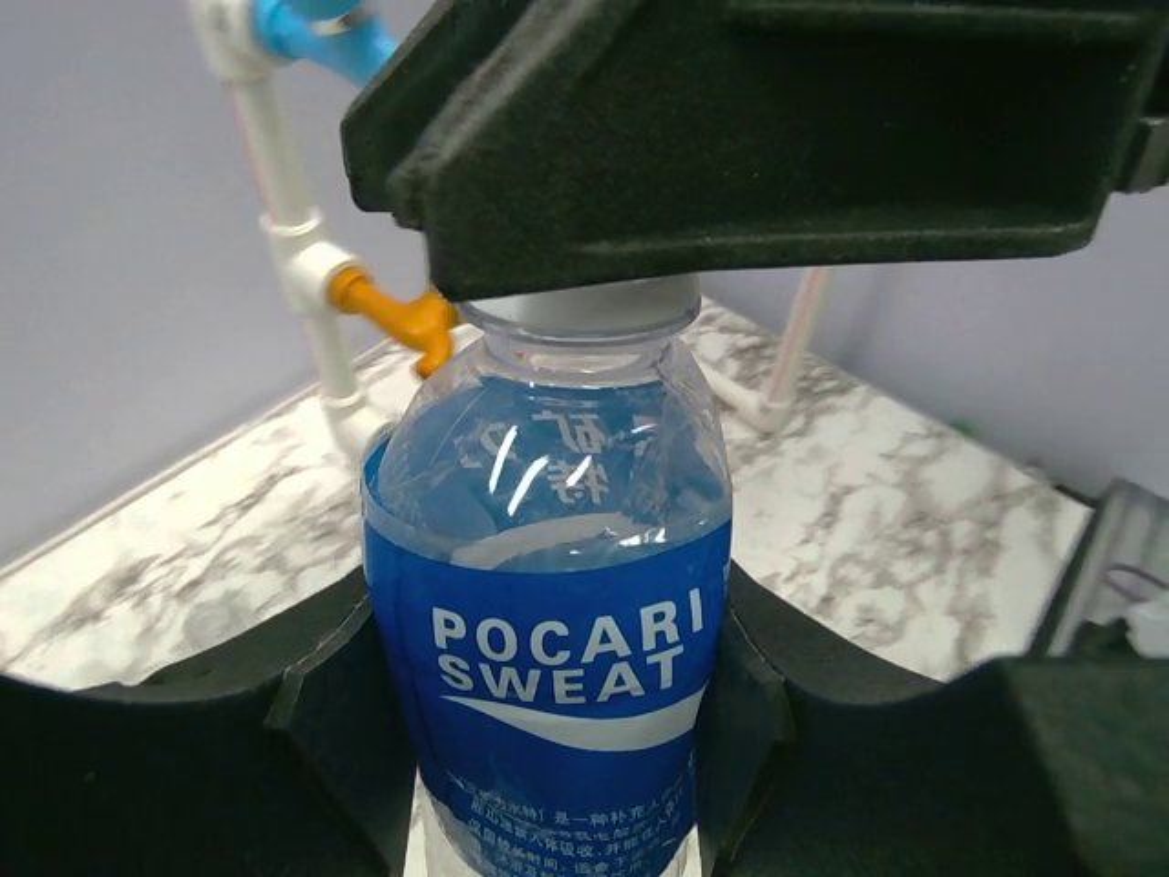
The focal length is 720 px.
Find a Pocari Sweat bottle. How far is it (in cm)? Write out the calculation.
Location: (550, 485)
Endpoints: (368, 577), (726, 577)
Apparent span = 726 - 368 = 358 px
Actual span ≈ 4.8 cm
Depth = focal length · actual span / apparent span = 720 · 4.8 / 358 = 9.7 cm
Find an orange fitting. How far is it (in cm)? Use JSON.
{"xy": [424, 320], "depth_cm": 41.0}
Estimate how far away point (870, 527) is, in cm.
71.2
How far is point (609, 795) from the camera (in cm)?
10.1
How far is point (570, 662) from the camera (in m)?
0.090
